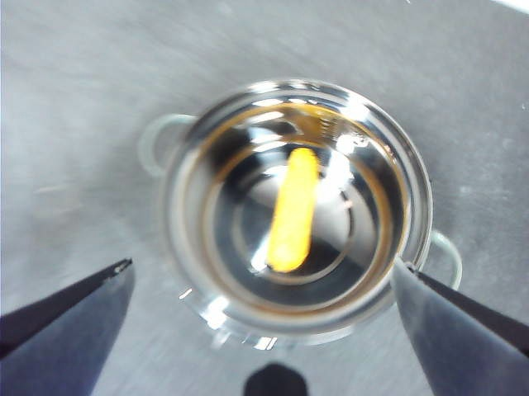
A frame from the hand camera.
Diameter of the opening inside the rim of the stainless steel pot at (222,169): 8.4 inches
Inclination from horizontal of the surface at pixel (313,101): 36°
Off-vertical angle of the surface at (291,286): 31°
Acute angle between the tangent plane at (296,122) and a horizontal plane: 81°
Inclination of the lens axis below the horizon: 73°
